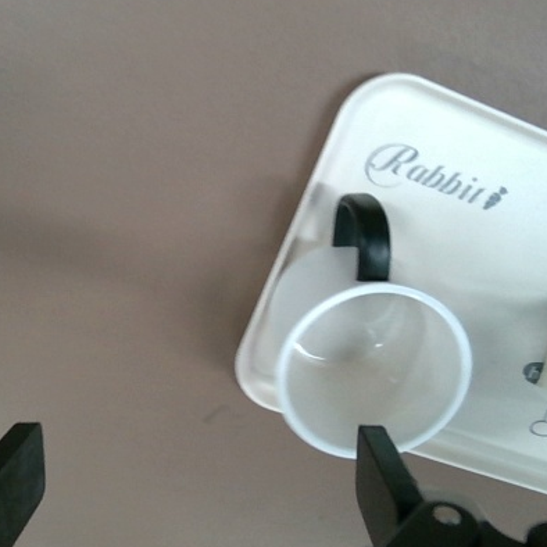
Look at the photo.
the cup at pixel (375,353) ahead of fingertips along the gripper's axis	18 centimeters.
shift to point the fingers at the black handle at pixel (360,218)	Right 7 centimeters and up 7 centimeters.
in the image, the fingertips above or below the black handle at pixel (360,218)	Below.
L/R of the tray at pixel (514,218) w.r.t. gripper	Right.
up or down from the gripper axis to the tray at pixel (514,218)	Up.
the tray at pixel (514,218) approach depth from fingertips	17 centimeters.
